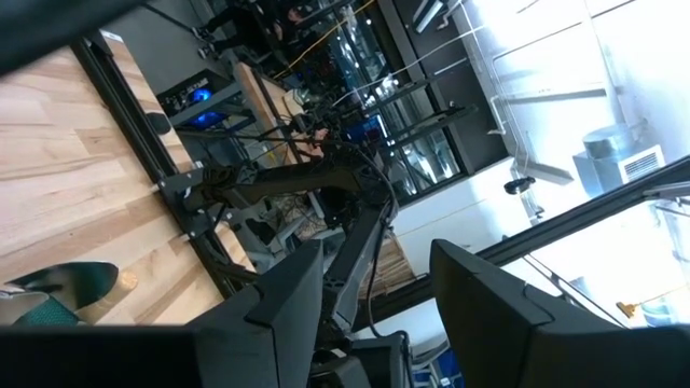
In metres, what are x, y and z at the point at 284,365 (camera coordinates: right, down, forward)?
(-0.012, 0.032, 0.066)

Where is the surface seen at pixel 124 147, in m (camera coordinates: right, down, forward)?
(-0.474, -0.107, 0.737)

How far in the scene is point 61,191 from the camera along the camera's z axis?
53.0cm

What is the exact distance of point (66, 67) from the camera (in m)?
0.669

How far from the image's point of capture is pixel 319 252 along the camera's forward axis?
95mm

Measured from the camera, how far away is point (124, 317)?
0.540 m

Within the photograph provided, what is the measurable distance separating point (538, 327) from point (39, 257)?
58.9 centimetres

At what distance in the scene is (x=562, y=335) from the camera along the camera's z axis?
51 mm

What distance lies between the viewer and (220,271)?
2.695 feet

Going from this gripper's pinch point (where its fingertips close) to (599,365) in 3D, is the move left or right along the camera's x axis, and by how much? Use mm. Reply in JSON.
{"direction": "right", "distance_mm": 22}

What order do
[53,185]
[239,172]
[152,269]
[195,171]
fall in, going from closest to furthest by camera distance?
[53,185] < [152,269] < [239,172] < [195,171]

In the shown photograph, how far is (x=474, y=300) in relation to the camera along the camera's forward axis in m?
0.076

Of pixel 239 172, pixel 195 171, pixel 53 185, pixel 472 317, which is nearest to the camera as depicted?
pixel 472 317

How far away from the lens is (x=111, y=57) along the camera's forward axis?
31.17 inches

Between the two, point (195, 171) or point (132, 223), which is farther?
point (195, 171)

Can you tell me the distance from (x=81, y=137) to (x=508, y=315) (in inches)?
30.26

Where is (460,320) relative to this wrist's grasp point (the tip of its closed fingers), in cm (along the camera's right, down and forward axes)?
(1.8, 1.1, -2.3)

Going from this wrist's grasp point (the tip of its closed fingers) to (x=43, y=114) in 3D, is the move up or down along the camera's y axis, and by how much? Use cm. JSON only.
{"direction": "up", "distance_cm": 15.4}

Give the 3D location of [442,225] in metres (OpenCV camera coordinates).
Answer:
(1.251, 0.374, 4.594)

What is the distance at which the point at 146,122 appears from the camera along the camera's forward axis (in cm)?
83.0

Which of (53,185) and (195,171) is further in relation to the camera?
(195,171)

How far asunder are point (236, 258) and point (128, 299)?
0.383m

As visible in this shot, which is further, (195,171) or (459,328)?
(195,171)

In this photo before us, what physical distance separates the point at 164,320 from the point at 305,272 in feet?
2.158

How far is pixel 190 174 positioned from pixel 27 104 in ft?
1.201

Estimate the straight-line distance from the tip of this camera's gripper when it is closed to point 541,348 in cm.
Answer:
5.9

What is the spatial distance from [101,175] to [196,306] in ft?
1.049
